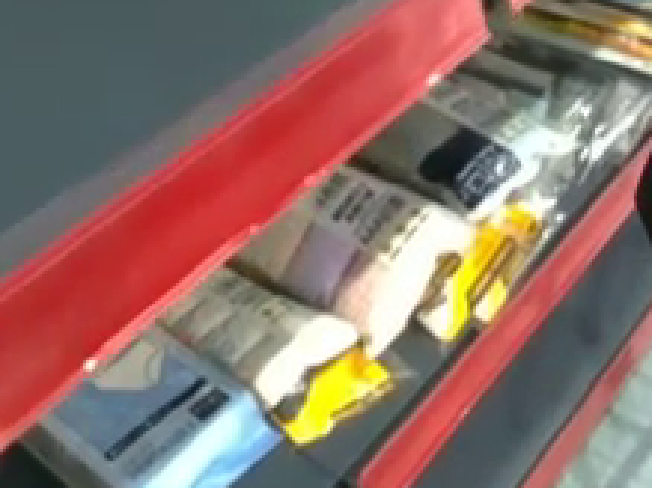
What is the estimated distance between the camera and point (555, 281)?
0.89 m

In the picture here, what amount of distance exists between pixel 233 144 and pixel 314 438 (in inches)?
17.61

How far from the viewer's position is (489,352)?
0.83 meters

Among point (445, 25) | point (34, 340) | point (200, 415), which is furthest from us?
point (200, 415)

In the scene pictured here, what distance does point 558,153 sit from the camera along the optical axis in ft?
2.79

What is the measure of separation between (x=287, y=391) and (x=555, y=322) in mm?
682

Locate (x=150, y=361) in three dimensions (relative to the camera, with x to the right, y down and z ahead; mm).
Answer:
(-129, 86, 703)

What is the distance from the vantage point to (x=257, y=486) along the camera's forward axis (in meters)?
0.69

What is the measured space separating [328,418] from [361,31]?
1.414 ft

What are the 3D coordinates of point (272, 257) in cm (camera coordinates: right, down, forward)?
(-4.6, 1.1, 80.0)

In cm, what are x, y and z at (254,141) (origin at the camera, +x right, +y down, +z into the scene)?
(-2.4, -3.4, 32.0)

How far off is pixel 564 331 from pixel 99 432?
2.628 feet

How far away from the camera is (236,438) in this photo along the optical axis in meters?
0.68

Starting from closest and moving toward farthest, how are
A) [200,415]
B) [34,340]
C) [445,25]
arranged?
[34,340], [445,25], [200,415]

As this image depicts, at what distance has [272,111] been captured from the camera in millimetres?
325

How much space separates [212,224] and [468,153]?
1.736 ft

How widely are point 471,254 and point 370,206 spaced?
3.46 inches

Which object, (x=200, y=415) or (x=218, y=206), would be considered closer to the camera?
(x=218, y=206)

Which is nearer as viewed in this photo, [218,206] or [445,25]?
[218,206]

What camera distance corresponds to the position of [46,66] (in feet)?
1.03

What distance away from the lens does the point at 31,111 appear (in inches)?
11.62

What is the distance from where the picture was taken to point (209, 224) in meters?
0.31
